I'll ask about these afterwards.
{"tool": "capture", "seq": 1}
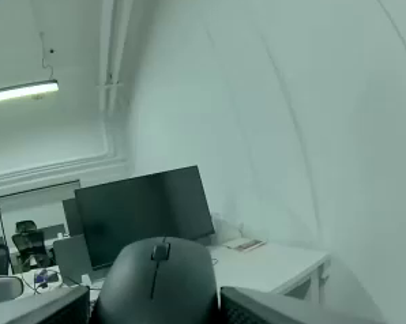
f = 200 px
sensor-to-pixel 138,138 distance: 285 cm.
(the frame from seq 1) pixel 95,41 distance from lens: 229 cm.
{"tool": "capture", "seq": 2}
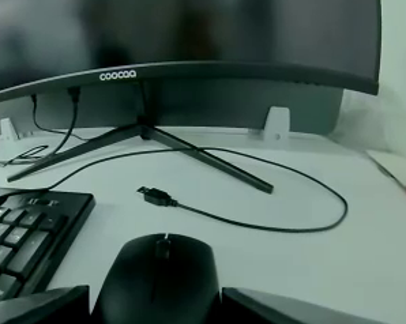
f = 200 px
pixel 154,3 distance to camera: 19 cm.
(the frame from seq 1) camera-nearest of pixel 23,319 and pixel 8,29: Pixel 23,319.
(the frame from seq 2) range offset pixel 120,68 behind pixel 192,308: 12 cm.
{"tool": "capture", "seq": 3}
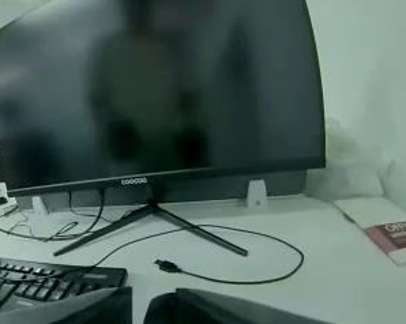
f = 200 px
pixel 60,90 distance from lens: 28 cm.
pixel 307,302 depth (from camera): 19 cm.
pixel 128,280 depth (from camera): 23 cm.
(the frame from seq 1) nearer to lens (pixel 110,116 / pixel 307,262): Pixel 307,262.
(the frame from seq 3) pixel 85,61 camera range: 28 cm.
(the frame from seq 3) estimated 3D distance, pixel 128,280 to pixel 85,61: 34 cm.
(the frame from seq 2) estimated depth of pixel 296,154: 31 cm.
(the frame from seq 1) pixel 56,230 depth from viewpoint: 284 cm.
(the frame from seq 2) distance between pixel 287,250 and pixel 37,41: 34 cm.
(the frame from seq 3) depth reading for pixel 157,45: 28 cm.
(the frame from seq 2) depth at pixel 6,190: 14 cm.
